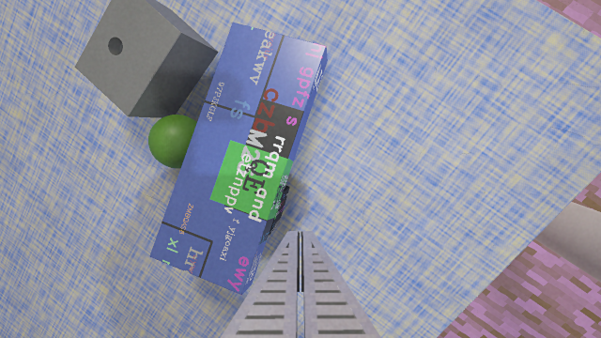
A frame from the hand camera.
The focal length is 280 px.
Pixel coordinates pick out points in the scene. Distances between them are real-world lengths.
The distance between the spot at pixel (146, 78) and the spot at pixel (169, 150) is 5 centimeters.
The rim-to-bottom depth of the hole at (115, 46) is 1 centimeter.
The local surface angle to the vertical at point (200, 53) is 0°.
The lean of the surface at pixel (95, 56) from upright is 90°.
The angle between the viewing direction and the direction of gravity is 15°.
